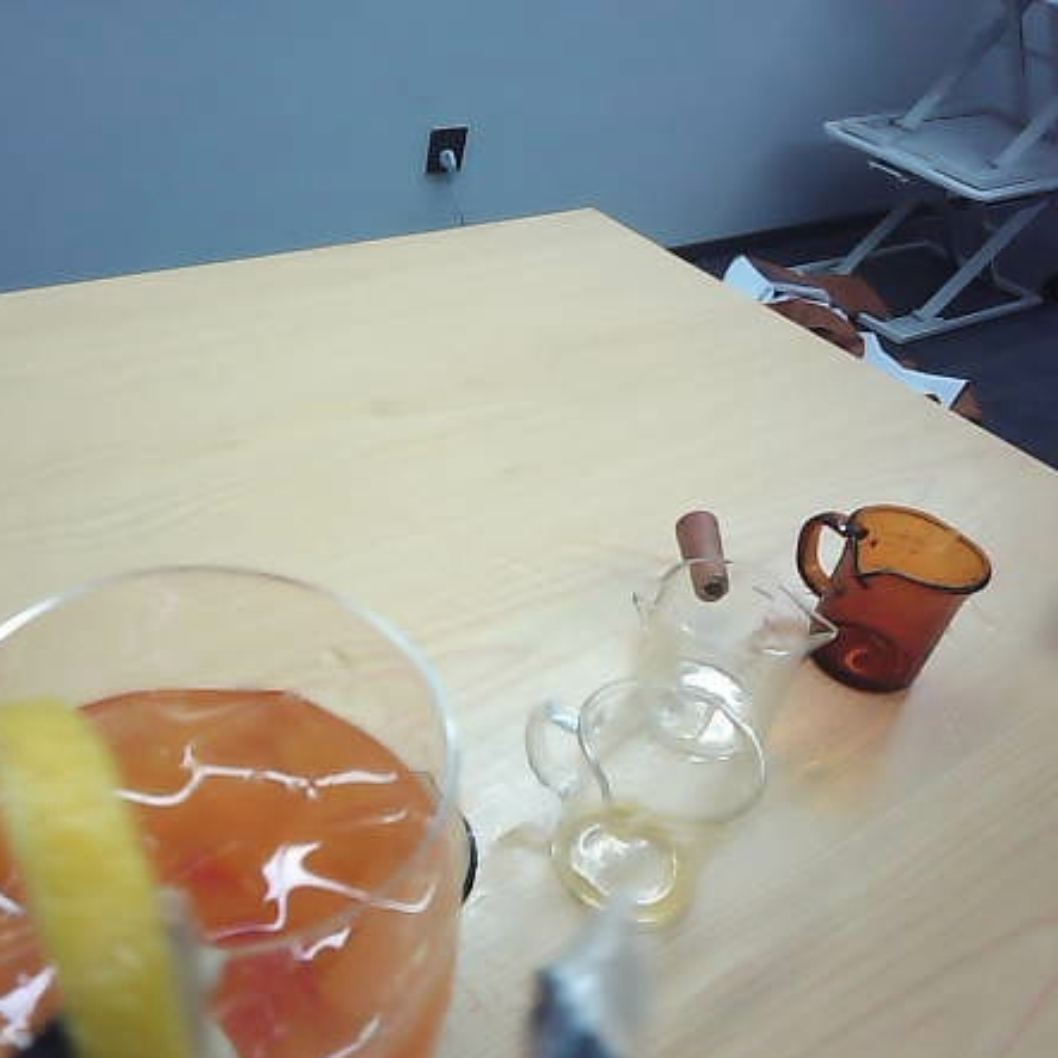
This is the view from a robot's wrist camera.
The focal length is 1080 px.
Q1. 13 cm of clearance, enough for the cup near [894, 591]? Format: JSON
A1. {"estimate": true}

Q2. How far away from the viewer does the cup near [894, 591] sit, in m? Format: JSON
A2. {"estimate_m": 0.438}

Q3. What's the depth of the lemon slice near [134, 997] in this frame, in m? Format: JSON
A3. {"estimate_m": 0.081}

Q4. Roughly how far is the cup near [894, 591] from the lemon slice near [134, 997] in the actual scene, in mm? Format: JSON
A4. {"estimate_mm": 415}

